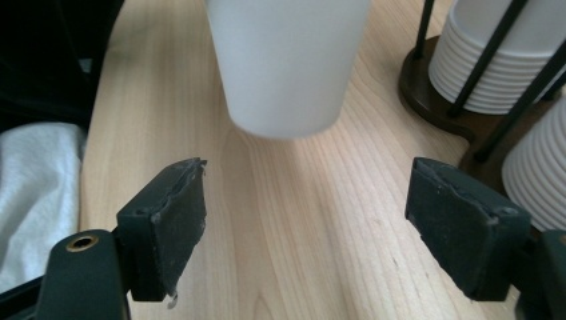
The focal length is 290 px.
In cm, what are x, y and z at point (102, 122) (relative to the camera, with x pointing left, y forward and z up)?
(16.0, 25.7, 3.5)

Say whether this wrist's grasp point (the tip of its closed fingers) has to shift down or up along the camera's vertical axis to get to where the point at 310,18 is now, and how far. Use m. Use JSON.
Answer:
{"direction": "up", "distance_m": 0.052}

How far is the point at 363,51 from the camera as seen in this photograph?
265 millimetres

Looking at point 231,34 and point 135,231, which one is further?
point 231,34

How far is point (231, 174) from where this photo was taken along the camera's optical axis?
21.1cm

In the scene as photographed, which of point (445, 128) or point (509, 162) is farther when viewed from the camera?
point (445, 128)

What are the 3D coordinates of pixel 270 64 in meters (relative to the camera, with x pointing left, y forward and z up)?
(0.004, 0.099, 0.033)

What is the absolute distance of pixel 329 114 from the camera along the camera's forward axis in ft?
0.394

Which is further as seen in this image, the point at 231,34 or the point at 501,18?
the point at 501,18

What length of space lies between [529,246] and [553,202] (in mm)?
106

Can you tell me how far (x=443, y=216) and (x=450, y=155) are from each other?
138mm

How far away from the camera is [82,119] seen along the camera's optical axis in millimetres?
281

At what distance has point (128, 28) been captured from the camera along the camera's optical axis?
0.332 meters

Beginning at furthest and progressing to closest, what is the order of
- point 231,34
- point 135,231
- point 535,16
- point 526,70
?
point 526,70 → point 535,16 → point 231,34 → point 135,231

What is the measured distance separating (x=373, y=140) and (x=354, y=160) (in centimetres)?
2.2

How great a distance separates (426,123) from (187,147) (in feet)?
0.602

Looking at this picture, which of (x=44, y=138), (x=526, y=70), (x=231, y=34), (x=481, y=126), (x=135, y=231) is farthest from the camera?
(x=44, y=138)

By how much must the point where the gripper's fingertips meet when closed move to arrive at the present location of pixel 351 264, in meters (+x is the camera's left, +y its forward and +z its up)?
(-0.032, 0.056, -0.053)

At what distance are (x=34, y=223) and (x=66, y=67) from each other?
17.2cm

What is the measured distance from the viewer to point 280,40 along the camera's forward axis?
0.093 m

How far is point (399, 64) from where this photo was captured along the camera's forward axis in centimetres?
25.0

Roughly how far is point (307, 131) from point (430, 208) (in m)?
0.054

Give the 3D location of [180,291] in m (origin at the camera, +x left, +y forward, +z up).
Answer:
(0.060, 0.172, -0.078)

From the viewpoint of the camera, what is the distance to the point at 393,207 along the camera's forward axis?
7.22 inches

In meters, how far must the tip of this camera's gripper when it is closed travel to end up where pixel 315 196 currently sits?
0.084

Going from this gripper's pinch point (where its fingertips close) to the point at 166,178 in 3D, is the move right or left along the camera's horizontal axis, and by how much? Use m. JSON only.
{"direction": "left", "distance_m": 0.043}

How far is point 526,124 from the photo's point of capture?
0.189m
